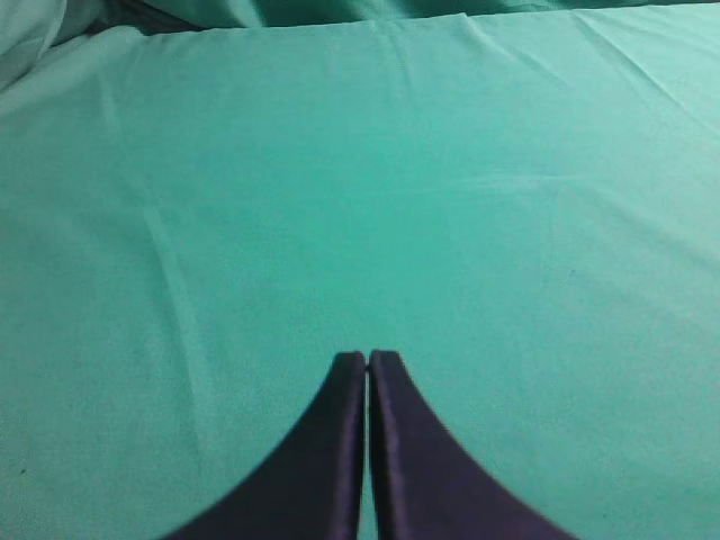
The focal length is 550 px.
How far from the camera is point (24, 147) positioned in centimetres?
43.4

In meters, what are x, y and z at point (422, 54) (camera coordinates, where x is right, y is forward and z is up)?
(0.060, 0.535, 0.190)

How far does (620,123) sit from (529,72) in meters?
0.10

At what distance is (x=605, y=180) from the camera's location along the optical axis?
0.39m

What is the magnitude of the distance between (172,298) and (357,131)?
0.668ft

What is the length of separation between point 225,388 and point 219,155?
0.21m

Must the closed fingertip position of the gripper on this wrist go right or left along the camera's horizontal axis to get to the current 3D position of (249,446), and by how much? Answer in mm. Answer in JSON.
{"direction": "left", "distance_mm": 53}

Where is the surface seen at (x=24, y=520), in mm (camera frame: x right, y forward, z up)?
(-142, 235, -114)

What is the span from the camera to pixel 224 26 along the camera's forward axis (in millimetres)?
607

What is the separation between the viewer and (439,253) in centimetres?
33.8

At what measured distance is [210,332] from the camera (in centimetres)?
30.1

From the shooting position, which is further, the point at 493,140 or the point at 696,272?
the point at 493,140

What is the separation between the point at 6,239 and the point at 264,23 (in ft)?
1.24

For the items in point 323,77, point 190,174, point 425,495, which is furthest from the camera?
point 323,77

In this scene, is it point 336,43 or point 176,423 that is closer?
point 176,423

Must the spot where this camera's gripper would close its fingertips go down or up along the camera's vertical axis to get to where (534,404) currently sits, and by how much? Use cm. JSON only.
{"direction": "down", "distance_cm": 4.0}

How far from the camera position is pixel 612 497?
0.23 metres

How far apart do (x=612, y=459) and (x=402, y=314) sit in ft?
0.39

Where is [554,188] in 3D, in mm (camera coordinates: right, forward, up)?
(134, 382, 44)

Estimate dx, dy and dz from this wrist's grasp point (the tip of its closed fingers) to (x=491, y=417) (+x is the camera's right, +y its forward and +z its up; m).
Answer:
(0.058, 0.137, -0.045)

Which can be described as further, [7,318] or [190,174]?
[190,174]

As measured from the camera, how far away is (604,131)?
435 millimetres

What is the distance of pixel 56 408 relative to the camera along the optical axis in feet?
0.90

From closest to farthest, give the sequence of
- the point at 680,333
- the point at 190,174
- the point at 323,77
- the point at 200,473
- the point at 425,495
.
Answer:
the point at 425,495 < the point at 200,473 < the point at 680,333 < the point at 190,174 < the point at 323,77

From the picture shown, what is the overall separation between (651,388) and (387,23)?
461 mm

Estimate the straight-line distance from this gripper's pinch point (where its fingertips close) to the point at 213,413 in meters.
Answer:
0.17

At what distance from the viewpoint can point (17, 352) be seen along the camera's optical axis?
0.30 m
